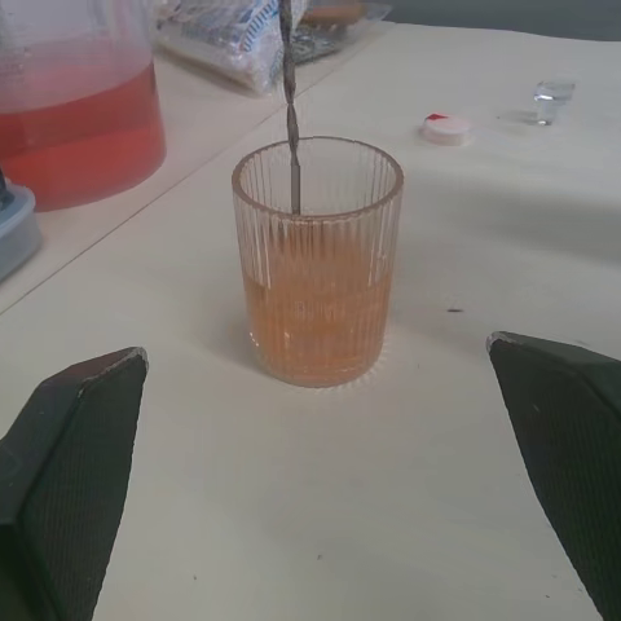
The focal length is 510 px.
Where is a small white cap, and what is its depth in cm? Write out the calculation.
Location: (443, 130)
Edges: (422, 126), (469, 135)
Apparent size = √((469 - 422)² + (135 - 126)²) = 48 px
True size ≈ 3.8 cm
Distance from the camera = focal length × true size / apparent size = 510 × 3.8 / 48 = 40.4 cm
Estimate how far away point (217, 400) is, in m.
0.237
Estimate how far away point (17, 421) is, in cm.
6.8
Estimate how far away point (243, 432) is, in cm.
22.3
